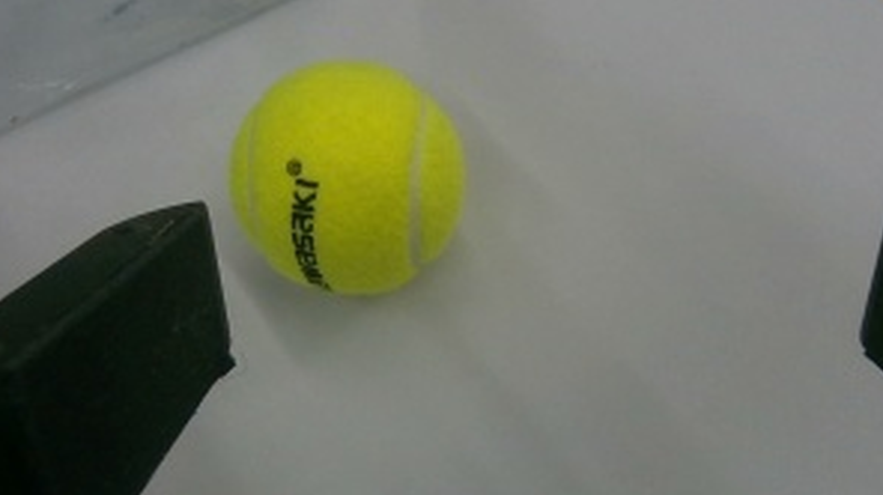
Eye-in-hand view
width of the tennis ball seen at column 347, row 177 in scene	6.2 centimetres
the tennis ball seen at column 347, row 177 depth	16.1 centimetres
